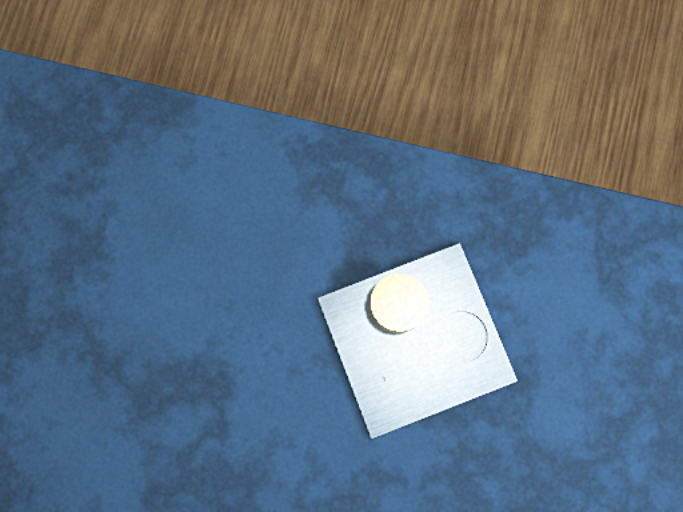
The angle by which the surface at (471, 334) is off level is 0 deg.
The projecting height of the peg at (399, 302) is 0.032 m.
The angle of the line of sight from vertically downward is 9 deg.
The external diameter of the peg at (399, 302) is 0.047 m.
